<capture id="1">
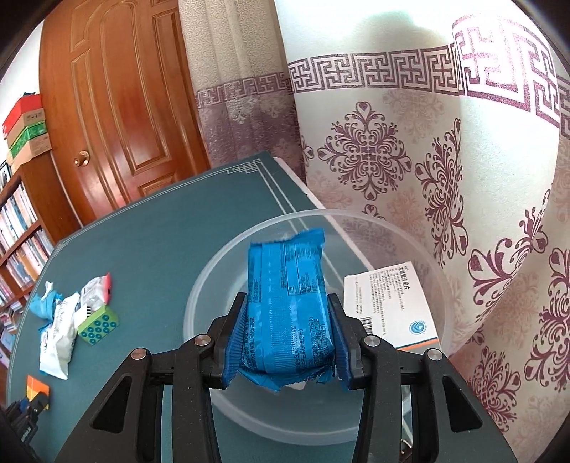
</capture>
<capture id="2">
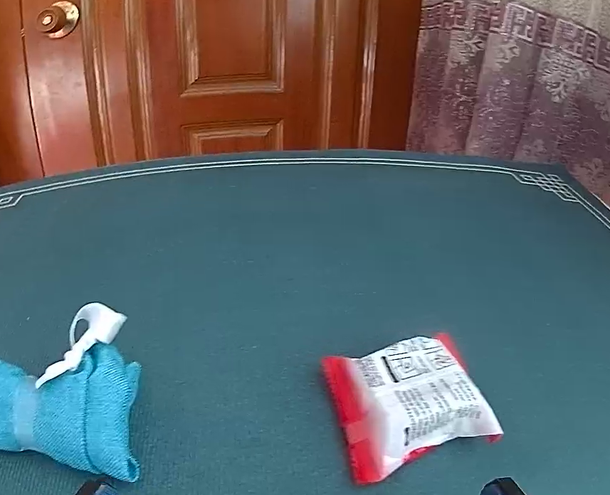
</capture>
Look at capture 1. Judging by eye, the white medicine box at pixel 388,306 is 138 mm from the camera.
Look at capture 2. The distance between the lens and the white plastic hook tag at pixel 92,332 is 167 mm.
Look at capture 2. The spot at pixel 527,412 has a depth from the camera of 192 mm.
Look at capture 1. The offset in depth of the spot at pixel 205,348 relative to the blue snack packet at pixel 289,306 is -31 mm.
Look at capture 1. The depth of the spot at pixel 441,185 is 174 mm.
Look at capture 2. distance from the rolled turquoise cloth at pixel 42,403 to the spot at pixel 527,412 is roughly 229 mm
